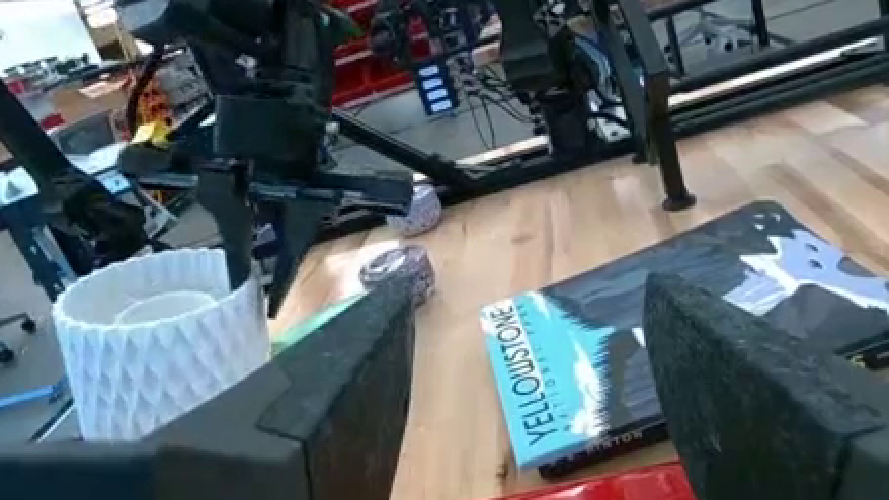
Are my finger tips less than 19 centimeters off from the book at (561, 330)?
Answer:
no
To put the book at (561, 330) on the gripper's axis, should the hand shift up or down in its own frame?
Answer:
down
